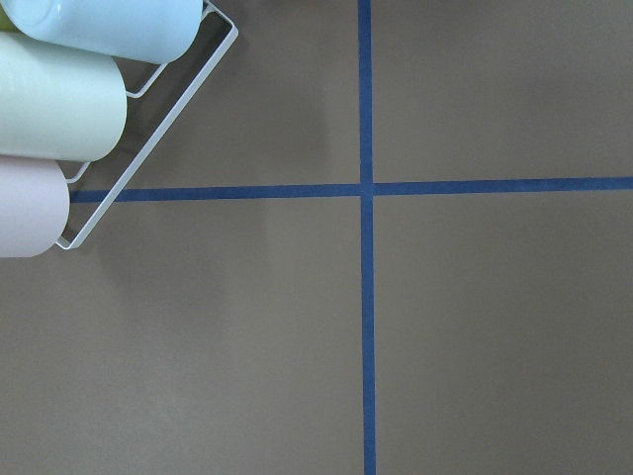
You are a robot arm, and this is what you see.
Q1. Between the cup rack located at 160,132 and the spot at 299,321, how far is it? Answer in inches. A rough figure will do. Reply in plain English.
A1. Straight-line distance, the spot at 299,321 to the cup rack located at 160,132: 7 inches.

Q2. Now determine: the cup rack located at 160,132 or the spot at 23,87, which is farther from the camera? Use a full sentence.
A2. From the camera's viewpoint, the farther of the cup rack located at 160,132 and the spot at 23,87 is the cup rack located at 160,132.

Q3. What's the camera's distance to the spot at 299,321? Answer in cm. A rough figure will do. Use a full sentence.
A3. Along the camera's viewing axis, the spot at 299,321 is 38 centimeters out.

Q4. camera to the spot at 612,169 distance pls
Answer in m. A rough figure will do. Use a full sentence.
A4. The depth of the spot at 612,169 is 0.35 meters.

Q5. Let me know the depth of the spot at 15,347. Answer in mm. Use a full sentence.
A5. The estimated depth of the spot at 15,347 from the camera is 403 millimeters.

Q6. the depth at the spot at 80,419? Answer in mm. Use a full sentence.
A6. The spot at 80,419 appears at a camera distance of 405 millimeters.

